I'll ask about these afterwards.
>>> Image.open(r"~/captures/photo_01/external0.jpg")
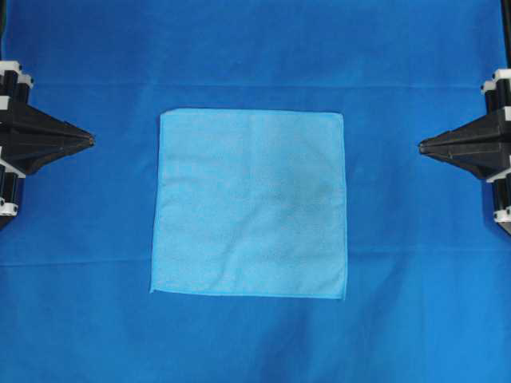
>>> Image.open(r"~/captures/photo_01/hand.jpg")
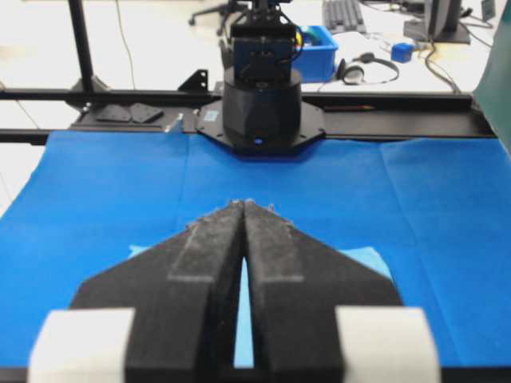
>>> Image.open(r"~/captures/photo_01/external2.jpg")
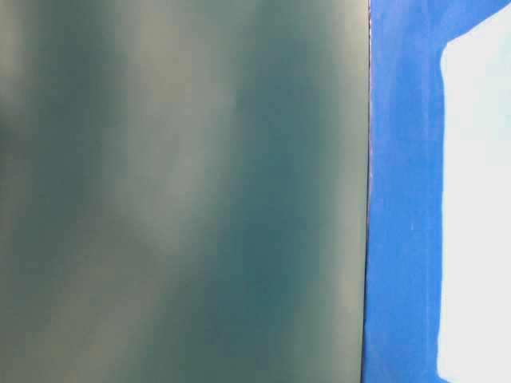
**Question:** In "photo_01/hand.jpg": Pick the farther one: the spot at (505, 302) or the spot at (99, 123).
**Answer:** spot at (99, 123)

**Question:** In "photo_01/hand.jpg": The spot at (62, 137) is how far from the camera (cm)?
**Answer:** 72.8

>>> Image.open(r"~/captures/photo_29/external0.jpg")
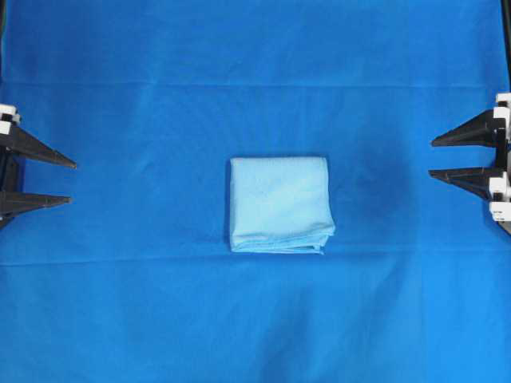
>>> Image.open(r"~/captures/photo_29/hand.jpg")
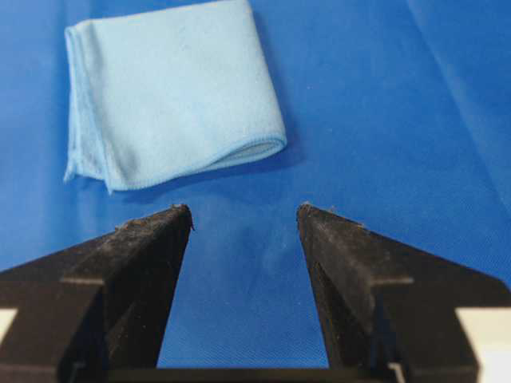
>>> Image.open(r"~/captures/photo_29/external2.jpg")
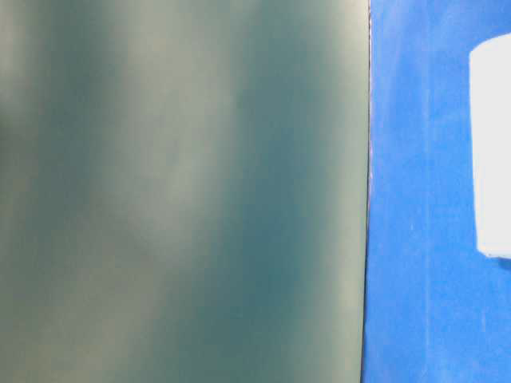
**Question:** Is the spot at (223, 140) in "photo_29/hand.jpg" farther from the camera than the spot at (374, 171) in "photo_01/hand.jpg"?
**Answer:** Nope.

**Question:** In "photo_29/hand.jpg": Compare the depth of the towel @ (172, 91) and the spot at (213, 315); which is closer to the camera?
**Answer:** spot at (213, 315)

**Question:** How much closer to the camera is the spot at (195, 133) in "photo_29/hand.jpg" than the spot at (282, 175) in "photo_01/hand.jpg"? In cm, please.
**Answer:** 29.2

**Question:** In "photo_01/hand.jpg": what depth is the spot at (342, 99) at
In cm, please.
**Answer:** 81.1

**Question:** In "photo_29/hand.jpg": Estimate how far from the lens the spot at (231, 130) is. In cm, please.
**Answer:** 35.0

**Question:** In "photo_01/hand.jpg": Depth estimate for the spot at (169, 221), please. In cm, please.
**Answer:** 57.2

